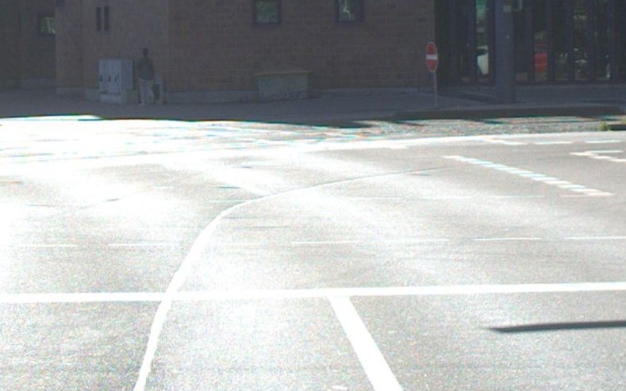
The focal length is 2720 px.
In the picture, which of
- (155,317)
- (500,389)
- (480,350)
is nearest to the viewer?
(500,389)

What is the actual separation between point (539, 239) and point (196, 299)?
16.8ft

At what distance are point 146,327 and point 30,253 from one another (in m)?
5.44

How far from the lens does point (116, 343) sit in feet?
44.6

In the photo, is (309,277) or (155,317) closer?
(155,317)

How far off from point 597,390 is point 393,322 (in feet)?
9.22

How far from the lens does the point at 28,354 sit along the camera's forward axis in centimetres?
1315

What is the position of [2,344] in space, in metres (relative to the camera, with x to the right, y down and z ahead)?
(-1.54, 0.74, 13.54)

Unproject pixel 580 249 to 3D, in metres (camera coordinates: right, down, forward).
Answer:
(1.91, 0.38, 19.52)

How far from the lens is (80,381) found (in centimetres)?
1216

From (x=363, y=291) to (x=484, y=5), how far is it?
63.1m

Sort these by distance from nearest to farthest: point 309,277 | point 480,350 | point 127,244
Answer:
1. point 480,350
2. point 309,277
3. point 127,244

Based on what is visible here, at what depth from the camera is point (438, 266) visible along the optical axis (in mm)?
17977

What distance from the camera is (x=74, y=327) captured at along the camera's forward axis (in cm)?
1456

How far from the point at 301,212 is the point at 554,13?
177 feet

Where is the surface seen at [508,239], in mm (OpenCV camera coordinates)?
(1477, 330, 20575)

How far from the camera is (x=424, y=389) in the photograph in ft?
39.0

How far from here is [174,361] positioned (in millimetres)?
12886

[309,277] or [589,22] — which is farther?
[589,22]

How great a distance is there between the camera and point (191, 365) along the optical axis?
1283cm

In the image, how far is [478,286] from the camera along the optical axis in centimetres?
1663

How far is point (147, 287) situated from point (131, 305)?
44.5 inches

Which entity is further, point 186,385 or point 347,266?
point 347,266
